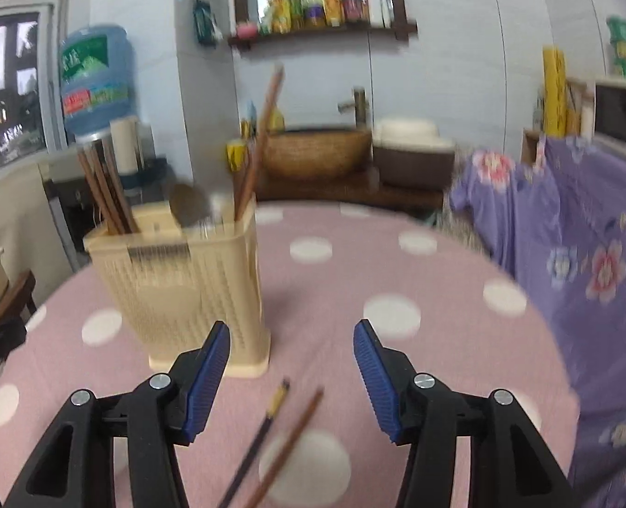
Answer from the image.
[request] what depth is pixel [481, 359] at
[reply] 250 millimeters
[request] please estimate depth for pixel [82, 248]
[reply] 827 millimeters
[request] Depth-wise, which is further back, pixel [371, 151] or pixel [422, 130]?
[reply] pixel [371, 151]
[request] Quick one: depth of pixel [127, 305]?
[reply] 207 millimeters
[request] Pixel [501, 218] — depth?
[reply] 623 millimeters
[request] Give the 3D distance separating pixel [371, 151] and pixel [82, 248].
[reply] 1118 millimeters
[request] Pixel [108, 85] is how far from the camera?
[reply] 607 millimeters
